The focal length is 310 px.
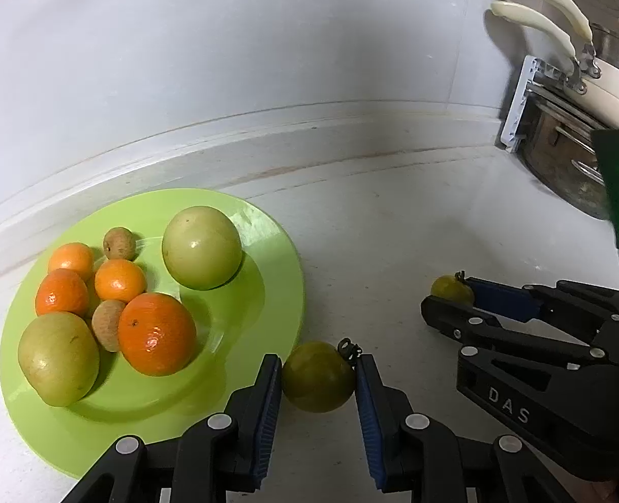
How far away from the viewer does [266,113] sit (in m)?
0.266

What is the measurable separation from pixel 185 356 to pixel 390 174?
0.259 m

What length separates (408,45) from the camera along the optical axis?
26.9 centimetres

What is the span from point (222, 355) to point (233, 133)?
194 mm

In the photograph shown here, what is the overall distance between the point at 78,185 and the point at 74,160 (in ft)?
0.073

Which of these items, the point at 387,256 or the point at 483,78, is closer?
the point at 387,256

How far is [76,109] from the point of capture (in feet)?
0.583

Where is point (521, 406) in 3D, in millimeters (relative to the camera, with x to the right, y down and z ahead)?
(69, 48, 74)

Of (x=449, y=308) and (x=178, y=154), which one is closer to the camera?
(x=449, y=308)

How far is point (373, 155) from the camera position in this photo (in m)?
0.334

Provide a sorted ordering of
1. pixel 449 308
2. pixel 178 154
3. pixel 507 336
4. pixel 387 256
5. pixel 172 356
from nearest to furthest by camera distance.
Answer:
pixel 507 336, pixel 172 356, pixel 449 308, pixel 387 256, pixel 178 154

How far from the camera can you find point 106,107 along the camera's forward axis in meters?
0.192

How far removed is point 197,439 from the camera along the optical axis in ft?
0.212

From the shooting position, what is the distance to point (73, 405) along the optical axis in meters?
0.118

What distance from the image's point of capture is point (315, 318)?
0.180 m

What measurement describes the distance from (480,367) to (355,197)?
200 millimetres

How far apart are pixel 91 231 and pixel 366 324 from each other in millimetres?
223

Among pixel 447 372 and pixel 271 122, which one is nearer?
pixel 447 372

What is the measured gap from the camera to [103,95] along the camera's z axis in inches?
7.28

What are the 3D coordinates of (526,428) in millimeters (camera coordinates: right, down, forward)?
(71, 56, 71)

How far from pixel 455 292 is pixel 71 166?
1.011 feet

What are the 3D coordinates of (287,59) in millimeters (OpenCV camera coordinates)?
(-20, -171, 239)

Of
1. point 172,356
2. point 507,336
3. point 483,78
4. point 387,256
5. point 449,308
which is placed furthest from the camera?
point 483,78
